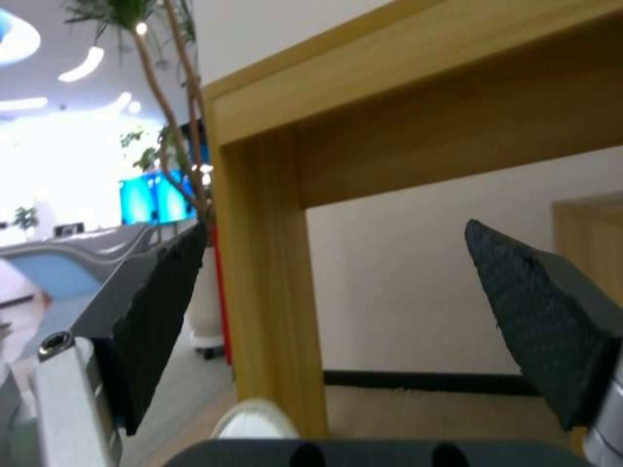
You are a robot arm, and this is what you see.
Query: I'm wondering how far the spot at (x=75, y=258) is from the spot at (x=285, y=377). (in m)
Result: 5.09 m
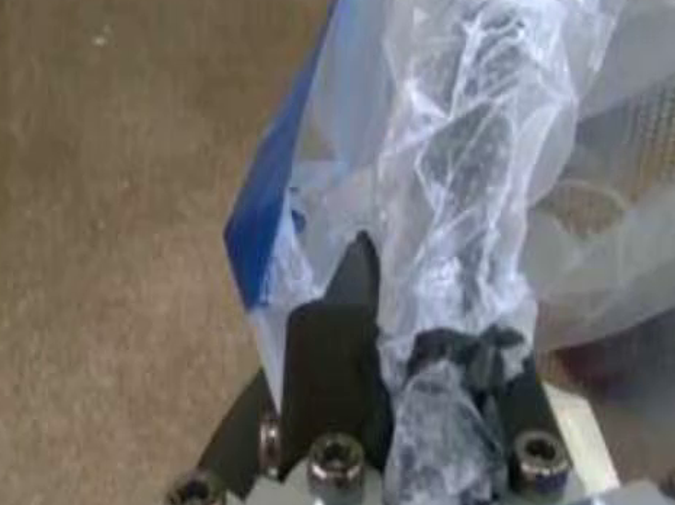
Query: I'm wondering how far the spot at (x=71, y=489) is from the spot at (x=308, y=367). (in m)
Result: 0.39 m
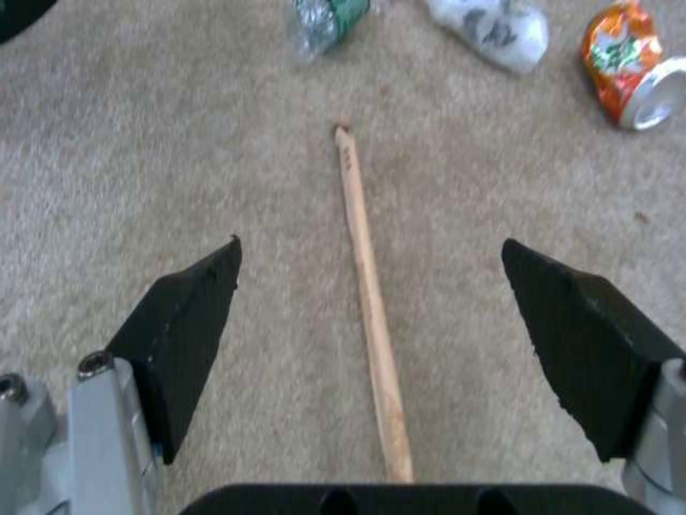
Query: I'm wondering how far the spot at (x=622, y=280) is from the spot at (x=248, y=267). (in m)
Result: 0.32 m
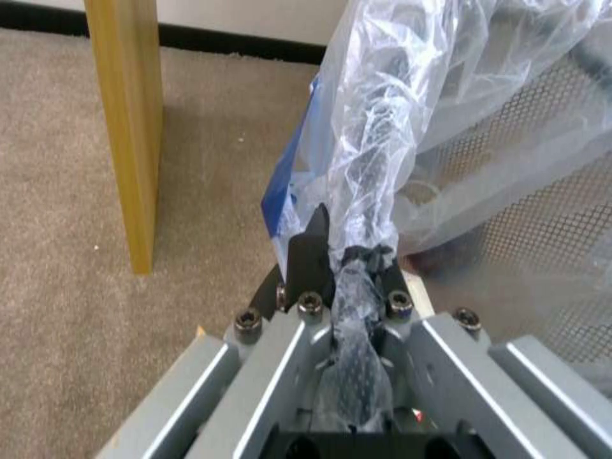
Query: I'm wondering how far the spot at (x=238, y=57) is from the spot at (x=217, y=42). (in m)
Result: 0.07 m
